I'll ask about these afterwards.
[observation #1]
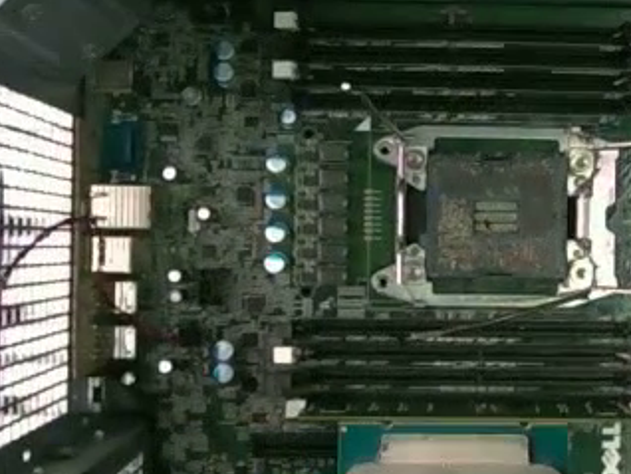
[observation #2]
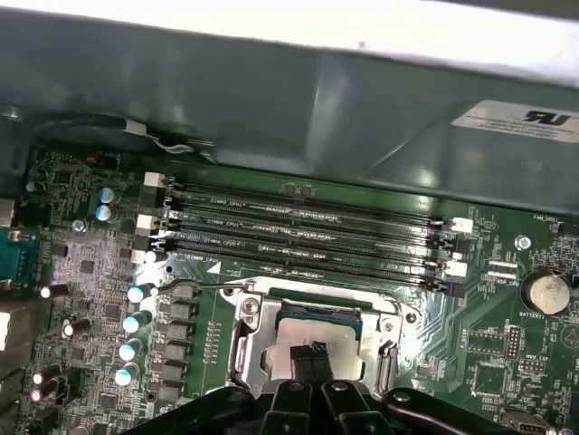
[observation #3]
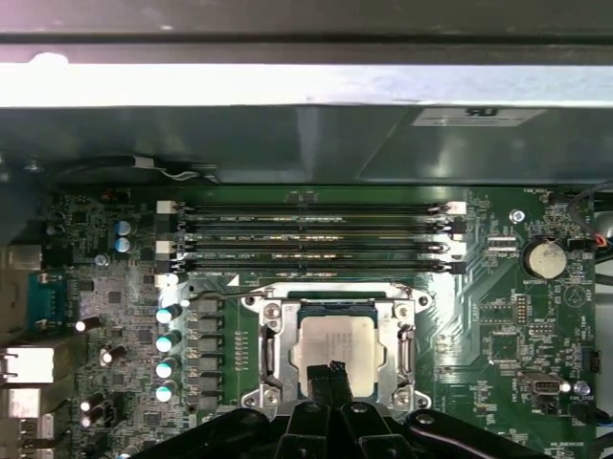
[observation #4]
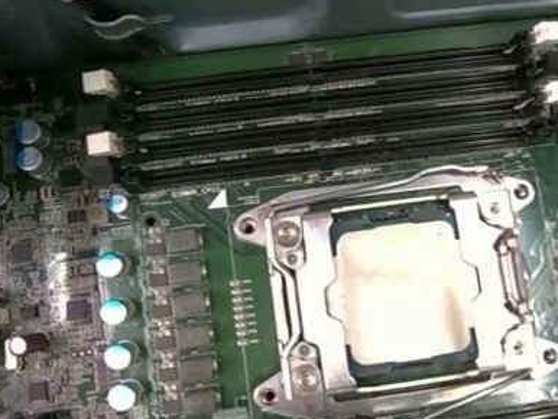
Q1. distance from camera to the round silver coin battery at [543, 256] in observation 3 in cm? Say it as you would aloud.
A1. twenty centimetres

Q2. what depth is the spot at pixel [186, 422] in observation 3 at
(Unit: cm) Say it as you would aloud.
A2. twenty-one centimetres

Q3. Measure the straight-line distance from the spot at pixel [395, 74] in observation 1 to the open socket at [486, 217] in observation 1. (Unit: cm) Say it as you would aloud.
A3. seven centimetres

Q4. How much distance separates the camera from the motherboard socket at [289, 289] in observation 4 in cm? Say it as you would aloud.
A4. nineteen centimetres

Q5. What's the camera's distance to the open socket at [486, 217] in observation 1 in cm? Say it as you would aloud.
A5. thirty-three centimetres

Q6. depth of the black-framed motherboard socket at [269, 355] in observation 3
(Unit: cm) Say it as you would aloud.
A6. twenty centimetres

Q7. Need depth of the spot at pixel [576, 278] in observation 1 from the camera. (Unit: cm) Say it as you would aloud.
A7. thirty-two centimetres

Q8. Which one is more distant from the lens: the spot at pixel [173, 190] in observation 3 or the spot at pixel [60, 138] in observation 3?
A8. the spot at pixel [173, 190] in observation 3

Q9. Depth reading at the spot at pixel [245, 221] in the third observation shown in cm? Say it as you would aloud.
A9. twenty-one centimetres

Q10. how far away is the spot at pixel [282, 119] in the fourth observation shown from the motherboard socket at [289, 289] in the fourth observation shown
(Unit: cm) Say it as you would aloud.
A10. six centimetres

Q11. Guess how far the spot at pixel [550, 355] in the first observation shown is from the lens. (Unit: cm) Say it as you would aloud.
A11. thirty-two centimetres

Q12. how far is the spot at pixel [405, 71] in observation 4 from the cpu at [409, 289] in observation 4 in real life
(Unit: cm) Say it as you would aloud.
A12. eight centimetres

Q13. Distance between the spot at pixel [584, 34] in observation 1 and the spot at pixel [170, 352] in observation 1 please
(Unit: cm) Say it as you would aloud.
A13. twenty-two centimetres

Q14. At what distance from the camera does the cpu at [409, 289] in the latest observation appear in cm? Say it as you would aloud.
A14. eighteen centimetres

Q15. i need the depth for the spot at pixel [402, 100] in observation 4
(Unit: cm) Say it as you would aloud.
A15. twenty centimetres

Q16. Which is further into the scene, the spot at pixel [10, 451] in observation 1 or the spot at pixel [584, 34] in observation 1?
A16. the spot at pixel [584, 34] in observation 1

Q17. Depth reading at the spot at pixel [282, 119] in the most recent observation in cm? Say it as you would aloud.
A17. twenty centimetres

